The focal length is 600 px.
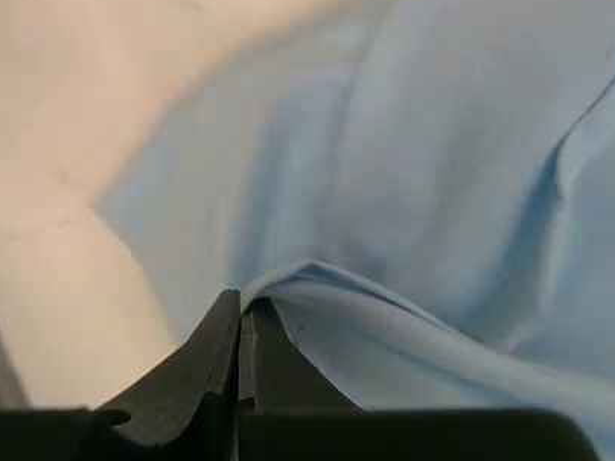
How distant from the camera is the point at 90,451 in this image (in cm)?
3.4

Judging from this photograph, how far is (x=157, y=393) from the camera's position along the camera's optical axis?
8.3cm

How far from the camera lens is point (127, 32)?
1.140 ft

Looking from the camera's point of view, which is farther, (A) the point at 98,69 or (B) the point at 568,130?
(A) the point at 98,69

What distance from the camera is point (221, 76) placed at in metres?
0.33

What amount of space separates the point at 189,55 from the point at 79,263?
140 mm

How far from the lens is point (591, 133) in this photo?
24.5 centimetres

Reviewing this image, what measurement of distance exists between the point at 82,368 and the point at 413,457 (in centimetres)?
35.8

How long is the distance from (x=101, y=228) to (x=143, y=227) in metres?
0.03

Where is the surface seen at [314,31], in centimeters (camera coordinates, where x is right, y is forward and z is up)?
(0.3, 31.1, 10.3)

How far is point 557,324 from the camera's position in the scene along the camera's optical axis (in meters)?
0.25

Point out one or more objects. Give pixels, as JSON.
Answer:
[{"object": "pillowcase", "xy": [433, 221]}]

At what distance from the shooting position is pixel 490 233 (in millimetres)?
250

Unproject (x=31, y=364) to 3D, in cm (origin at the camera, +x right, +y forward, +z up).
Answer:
(-17.1, 36.2, -8.3)

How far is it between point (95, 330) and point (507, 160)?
24.8cm

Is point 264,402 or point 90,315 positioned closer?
point 264,402

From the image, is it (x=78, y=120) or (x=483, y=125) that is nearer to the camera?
(x=483, y=125)

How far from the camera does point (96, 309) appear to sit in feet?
1.15
